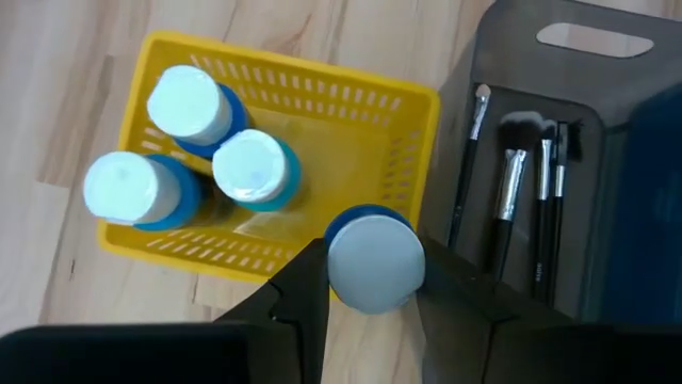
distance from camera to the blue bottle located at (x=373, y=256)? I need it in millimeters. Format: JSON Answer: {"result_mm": 93}
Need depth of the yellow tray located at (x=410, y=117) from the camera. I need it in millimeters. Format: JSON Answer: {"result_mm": 197}
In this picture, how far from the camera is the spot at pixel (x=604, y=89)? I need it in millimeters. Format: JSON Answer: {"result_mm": 216}
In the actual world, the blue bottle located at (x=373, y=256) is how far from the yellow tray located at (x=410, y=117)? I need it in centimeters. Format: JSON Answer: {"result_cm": 12.4}
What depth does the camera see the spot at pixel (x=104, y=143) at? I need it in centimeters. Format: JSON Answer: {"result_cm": 22.5}
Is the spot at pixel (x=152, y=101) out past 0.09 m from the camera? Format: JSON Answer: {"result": true}
